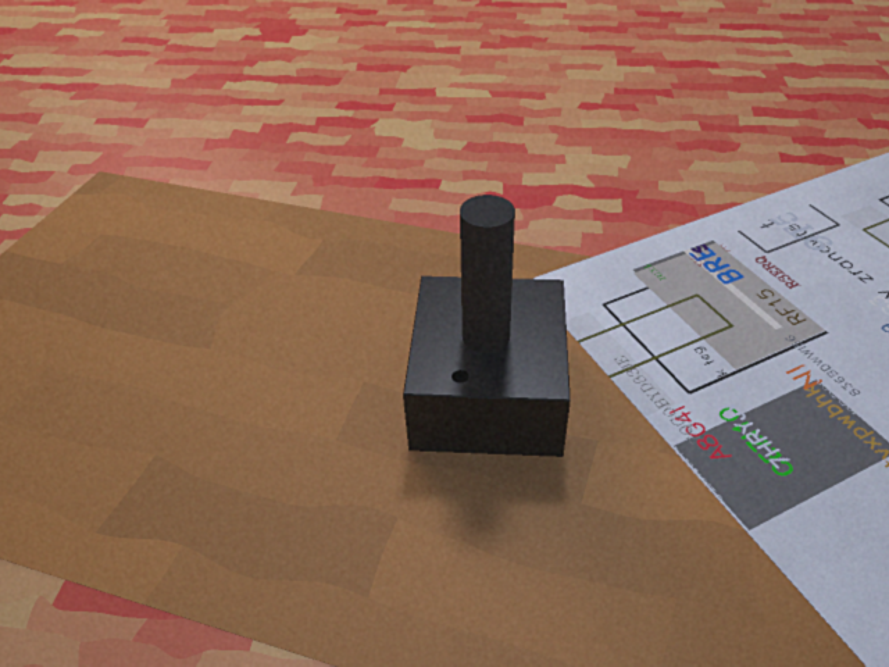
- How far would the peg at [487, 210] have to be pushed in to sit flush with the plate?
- 5 centimetres.
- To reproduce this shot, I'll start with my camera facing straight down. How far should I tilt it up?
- 46 deg.
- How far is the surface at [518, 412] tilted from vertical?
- 0 deg.
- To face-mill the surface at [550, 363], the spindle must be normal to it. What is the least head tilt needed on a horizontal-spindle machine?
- 90 deg.
